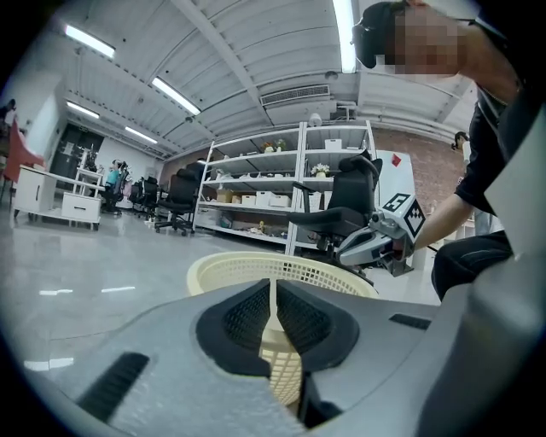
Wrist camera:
Seen from the camera, the surface at (x=246, y=216) lies at a depth of 2.66 m.
The camera depth at the surface at (x=249, y=117) is 2.80 m.
Looking through the camera, the surface at (x=334, y=185) is about 1.20 m away.
The surface at (x=327, y=103) lies at roughly 1.76 m from the camera.
The picture puts the surface at (x=258, y=243) at a depth of 2.15 m.
